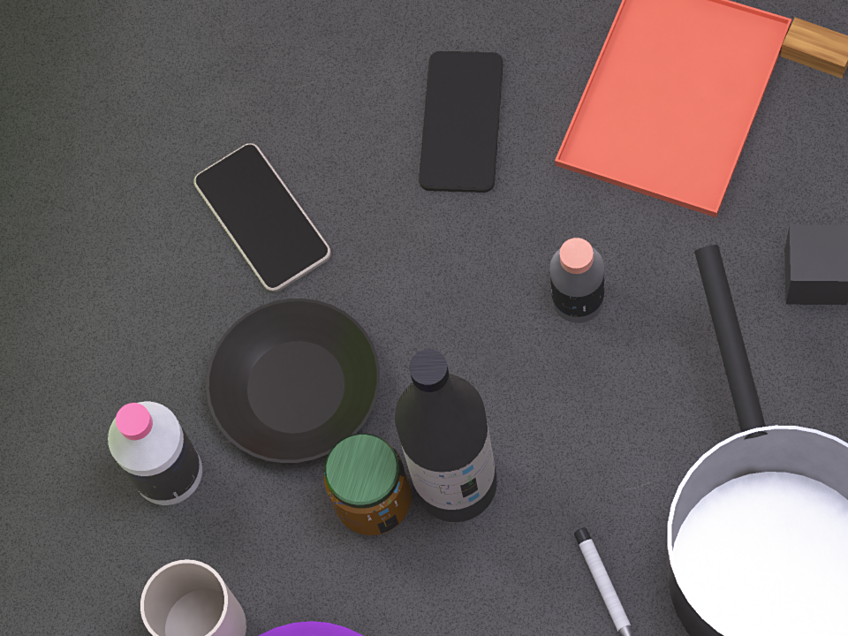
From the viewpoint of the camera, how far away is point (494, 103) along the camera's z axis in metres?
1.97

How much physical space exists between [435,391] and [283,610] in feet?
1.12

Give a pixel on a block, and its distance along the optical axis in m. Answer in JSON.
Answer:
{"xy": [816, 264], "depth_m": 1.825}

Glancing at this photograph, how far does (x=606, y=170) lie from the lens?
6.361 feet

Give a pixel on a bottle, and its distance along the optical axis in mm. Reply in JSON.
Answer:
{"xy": [577, 281], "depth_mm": 1808}

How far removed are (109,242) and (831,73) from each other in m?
0.73

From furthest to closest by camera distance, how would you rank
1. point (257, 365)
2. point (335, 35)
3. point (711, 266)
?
point (335, 35)
point (257, 365)
point (711, 266)

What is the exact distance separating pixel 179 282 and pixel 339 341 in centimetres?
17.5

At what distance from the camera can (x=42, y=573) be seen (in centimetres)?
183.7

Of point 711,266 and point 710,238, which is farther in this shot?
point 710,238

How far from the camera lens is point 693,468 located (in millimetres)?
1701

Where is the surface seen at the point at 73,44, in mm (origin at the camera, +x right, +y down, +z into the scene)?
(-361, -282, 2049)

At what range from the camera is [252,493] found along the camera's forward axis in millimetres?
1848

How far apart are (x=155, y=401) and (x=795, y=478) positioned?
1.975ft

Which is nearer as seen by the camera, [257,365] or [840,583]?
[840,583]

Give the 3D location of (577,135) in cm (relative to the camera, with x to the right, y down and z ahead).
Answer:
(15.1, -17.9, 195.6)

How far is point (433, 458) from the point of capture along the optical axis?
5.416 ft

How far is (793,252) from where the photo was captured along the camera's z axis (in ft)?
6.01

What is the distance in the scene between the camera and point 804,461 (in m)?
1.77
